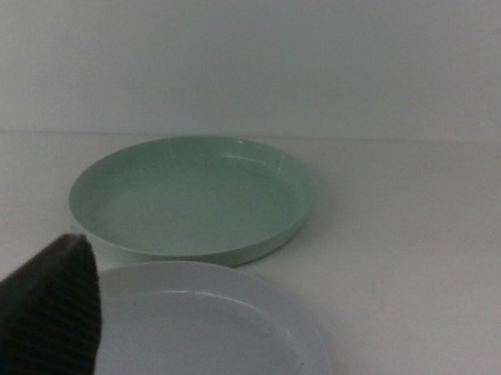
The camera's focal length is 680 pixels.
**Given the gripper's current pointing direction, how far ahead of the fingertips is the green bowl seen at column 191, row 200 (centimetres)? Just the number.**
38.2

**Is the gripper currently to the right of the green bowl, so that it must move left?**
Yes.

